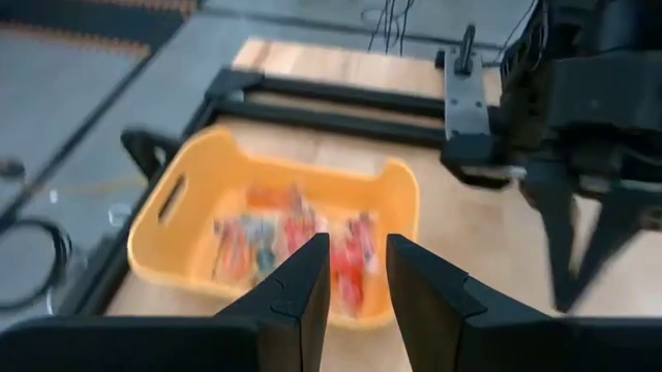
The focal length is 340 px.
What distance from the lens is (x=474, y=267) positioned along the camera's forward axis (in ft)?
1.022

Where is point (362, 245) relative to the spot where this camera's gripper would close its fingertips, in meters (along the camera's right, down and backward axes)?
(0.016, 0.032, -0.197)

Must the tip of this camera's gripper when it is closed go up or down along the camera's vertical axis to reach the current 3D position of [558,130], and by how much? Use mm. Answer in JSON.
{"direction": "up", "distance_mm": 52}

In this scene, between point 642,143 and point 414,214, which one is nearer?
point 642,143

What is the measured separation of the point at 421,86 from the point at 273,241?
0.940 ft

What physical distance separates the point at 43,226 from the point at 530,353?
4.702ft

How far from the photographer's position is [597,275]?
0.185m

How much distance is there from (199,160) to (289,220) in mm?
100

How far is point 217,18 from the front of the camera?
6.732ft

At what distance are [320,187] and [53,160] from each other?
1.604m

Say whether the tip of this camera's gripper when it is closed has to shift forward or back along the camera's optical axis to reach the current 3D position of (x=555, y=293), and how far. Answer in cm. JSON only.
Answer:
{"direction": "forward", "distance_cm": 8.5}

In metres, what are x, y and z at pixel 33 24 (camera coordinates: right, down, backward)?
(-1.817, -1.003, -2.016)

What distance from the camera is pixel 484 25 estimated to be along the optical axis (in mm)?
2011

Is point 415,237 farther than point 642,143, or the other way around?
point 415,237

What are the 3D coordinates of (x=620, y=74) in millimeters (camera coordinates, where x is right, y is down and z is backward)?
(134, -54, -155)

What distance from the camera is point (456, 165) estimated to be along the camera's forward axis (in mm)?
256

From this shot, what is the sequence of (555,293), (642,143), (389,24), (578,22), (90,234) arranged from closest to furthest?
1. (642,143)
2. (555,293)
3. (578,22)
4. (90,234)
5. (389,24)

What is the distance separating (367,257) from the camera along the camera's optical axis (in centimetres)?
29.8

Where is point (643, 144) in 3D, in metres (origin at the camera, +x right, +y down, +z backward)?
(0.158, -0.023, -0.169)

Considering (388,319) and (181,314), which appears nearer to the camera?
(388,319)

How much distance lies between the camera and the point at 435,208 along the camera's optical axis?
34.8 centimetres

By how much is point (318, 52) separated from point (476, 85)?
0.226m

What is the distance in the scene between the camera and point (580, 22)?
0.878 ft

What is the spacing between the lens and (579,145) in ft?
0.617

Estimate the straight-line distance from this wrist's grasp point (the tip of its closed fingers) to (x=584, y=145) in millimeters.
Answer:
158

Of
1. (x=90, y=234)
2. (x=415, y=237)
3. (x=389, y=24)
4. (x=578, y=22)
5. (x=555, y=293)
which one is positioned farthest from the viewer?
(x=389, y=24)
